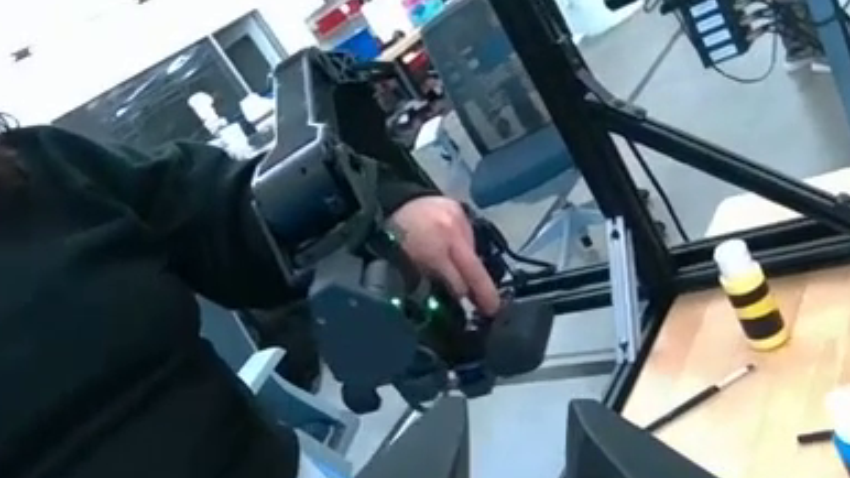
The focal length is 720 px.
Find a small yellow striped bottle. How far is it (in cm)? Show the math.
Location: (740, 272)
Edge pixels: (725, 241), (774, 347)
Size in pixels = √((774 − 725)² + (347 − 241)²) = 117 px
True size ≈ 10.4 cm
Distance from the camera = focal length × true size / size in pixels = 720 × 10.4 / 117 = 64.0 cm
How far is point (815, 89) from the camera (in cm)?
297.9
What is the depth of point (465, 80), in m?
3.07
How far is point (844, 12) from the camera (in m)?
1.66
